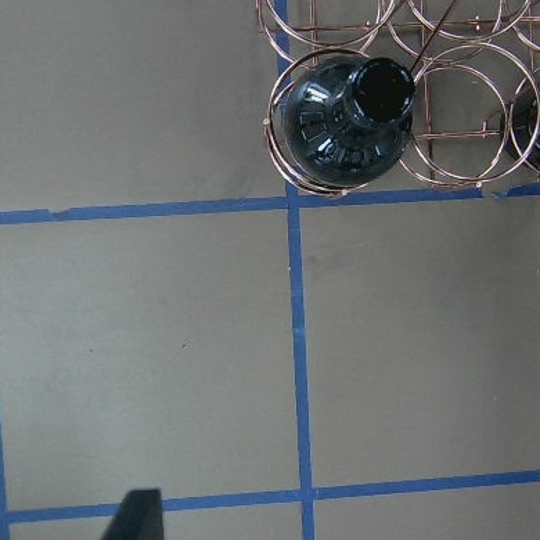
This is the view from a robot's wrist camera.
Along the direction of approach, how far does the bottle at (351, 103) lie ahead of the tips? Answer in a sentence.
Looking down the gripper's axis, the fingertips are behind the bottle at (351, 103) by 0.109 m.

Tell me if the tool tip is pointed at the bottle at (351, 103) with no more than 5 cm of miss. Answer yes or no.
No

